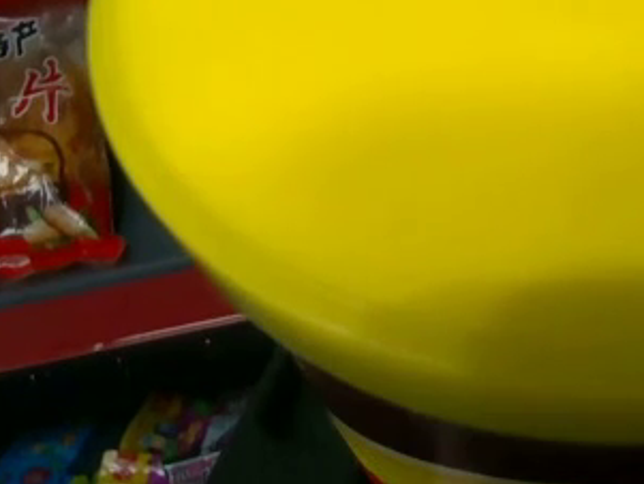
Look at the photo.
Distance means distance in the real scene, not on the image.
Point <65, 108> to point <54, 7>, how far?
=> About 92 millimetres
Is point <189, 283> or point <54, 7> the nearer one?
=> Point <189, 283>
how far point <80, 414> from point <189, 283>
=> About 590 millimetres
Tell me how far into the scene point <80, 414> sits, measured from the camera.
=> About 952 millimetres
